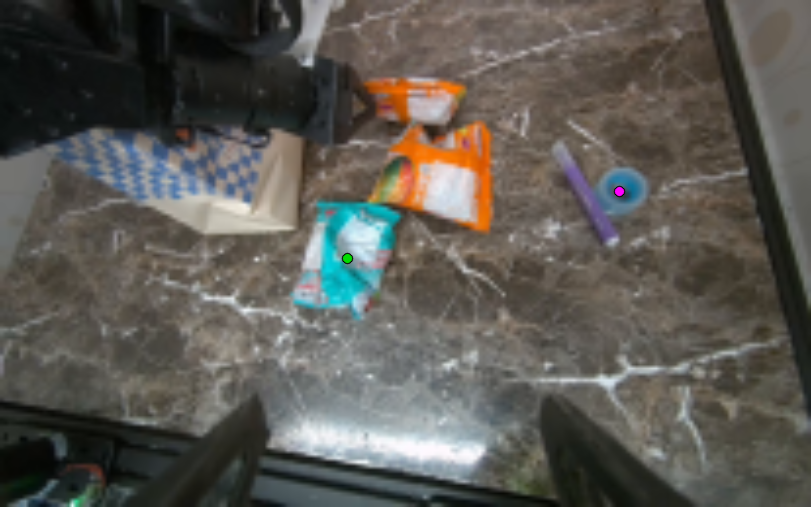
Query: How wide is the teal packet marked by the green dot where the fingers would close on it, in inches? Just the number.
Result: 4.1
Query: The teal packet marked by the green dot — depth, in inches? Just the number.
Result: 13.2
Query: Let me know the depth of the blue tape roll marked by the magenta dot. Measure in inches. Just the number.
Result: 13.0
